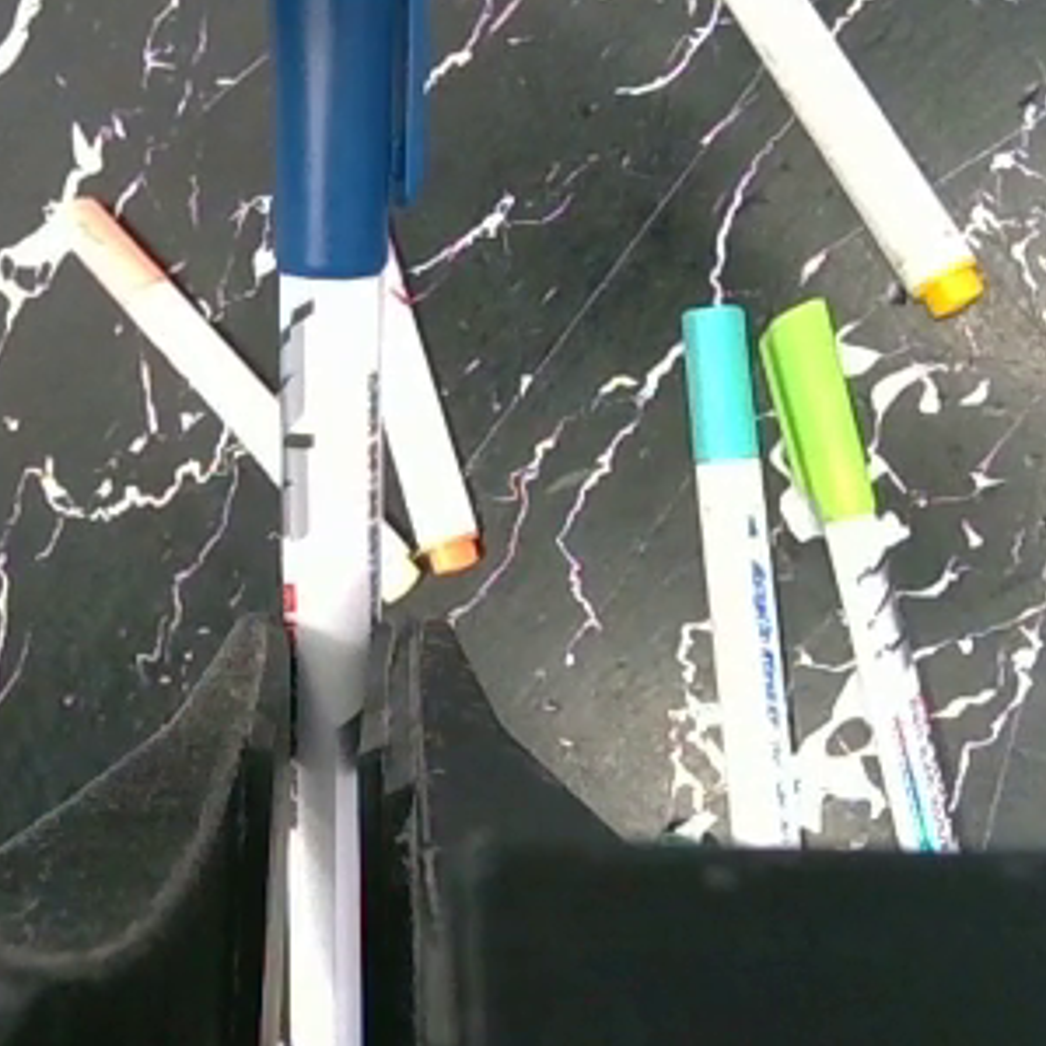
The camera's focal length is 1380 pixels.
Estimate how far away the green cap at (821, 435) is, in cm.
25.9
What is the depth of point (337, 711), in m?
0.142
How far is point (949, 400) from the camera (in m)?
0.260
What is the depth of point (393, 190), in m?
0.132
